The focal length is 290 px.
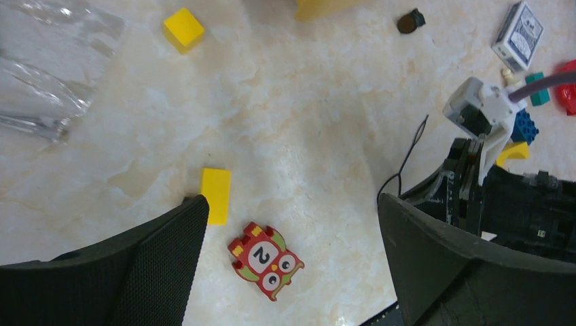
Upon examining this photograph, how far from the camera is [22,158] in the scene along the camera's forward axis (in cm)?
22.9

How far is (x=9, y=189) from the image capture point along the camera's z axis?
0.742 ft

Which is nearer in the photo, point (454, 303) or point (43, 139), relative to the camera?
point (454, 303)

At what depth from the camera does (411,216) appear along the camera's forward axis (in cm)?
11.0

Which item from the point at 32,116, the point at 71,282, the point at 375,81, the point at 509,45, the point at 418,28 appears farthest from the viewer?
the point at 509,45

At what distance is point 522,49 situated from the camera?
1.449ft

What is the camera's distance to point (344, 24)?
34.5cm

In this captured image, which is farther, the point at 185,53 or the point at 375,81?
the point at 375,81

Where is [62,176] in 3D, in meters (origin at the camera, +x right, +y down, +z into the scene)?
(-0.190, 0.011, 0.239)

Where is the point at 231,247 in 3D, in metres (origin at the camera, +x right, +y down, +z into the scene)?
(-0.059, 0.081, 0.281)

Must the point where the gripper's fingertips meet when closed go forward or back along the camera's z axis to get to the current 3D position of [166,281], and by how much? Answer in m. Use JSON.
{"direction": "back", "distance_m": 0.050}

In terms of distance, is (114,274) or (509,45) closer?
(114,274)

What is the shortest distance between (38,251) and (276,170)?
21.1 cm

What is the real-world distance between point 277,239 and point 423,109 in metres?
0.260

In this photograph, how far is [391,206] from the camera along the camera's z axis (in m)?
0.130

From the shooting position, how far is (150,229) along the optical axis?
95 mm

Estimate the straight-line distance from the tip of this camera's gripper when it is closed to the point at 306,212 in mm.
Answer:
178

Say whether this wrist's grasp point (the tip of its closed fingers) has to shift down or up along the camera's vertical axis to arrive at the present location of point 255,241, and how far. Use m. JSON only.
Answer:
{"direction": "down", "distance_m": 0.056}

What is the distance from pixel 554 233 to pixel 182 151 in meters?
0.318

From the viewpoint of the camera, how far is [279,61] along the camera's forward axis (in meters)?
0.313

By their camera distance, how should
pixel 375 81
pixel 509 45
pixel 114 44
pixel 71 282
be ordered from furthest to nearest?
pixel 509 45 → pixel 375 81 → pixel 114 44 → pixel 71 282

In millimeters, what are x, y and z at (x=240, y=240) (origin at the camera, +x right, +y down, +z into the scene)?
(-51, 76, 287)

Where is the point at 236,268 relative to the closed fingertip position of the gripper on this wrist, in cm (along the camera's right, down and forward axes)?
(-5.3, 8.1, 12.9)

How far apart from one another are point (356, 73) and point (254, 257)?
0.238 m

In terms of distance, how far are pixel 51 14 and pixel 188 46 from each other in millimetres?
107

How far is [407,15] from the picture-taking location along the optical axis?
1.192ft

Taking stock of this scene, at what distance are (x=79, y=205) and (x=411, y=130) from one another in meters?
0.370
